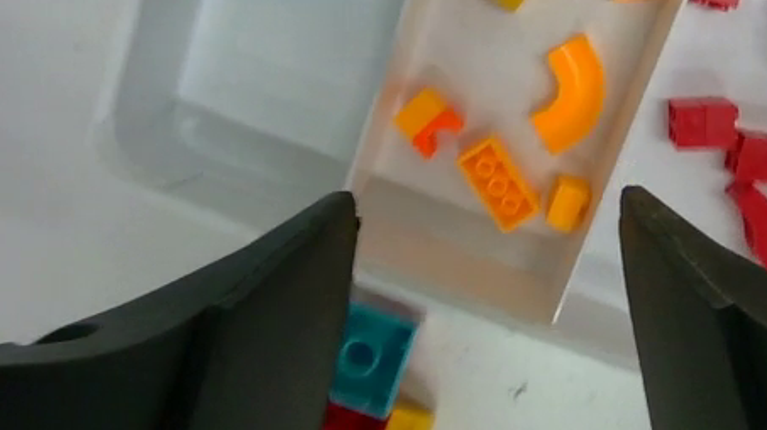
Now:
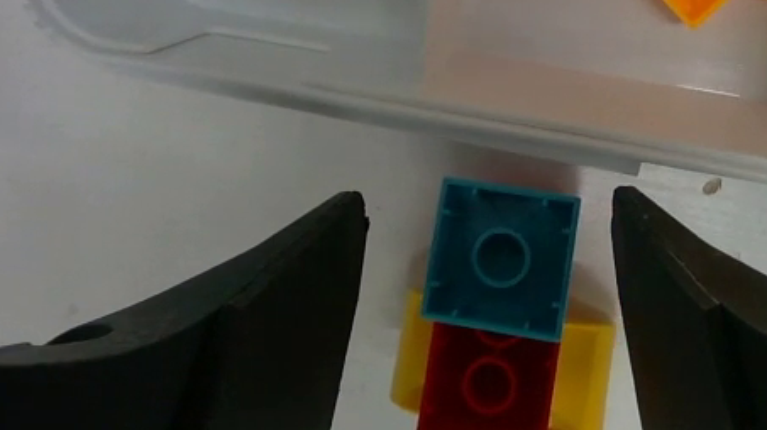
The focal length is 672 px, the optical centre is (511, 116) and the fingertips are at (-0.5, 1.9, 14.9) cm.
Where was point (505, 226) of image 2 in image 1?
[364, 339]
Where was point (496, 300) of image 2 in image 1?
[350, 386]
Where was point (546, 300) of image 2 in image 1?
[382, 390]
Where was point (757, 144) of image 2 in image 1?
[527, 311]
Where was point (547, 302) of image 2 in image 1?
[383, 391]
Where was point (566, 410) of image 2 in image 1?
out of view
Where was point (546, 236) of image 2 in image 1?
[389, 348]
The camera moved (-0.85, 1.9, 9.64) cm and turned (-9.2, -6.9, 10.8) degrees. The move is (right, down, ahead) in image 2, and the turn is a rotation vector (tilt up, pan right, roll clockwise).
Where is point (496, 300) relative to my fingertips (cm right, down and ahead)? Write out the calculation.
Same point in image 1: (350, 386)
Lens distortion: small, but the parallax is too slight for a reliable depth
Estimated depth ≈ 14.9 cm
Right of the camera = (x - centre x) × depth / focal length = (496 - 511) × 14.9 / 672 = -0.3 cm
Down from the camera = (y - centre y) × depth / focal length = (300 - 116) × 14.9 / 672 = 4.1 cm
Offset = (right, down, depth) - fingertips = (-0.3, 4.1, 14.9) - (-0.5, 1.9, 14.9) = (0.2, 2.2, 0.0) cm
Is that point where the fingertips would close? maybe
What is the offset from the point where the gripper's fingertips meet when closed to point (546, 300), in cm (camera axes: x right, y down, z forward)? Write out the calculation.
Same point in image 1: (382, 390)
Lens distortion: small
Corrected for the turn = (382, 390) rotated by (9.2, 6.9, -10.8) degrees = (509, 280)
Disparity in x = 509 - 546 = -37 px
Pixels from centre = 509 - 511 = -2 px
Depth = (focal length × move right - pixels from centre × move ahead) / disparity = (672 × (-0.85) - (-2) × 9.64) / (-37) = (-571.2 - (-19.28)) / (-37) = -551.92 / (-37) = 14.9 cm
Right of the camera = (x - centre x) × depth / focal length = (546 - 511) × 14.9 / 672 = 0.8 cm
Down from the camera = (y - centre y) × depth / focal length = (300 - 116) × 14.9 / 672 = 4.1 cm
Offset = (right, down, depth) - fingertips = (0.8, 4.1, 14.9) - (-0.5, 1.9, 14.9) = (1.3, 2.2, 0.0) cm
Is that point where the fingertips would close? maybe
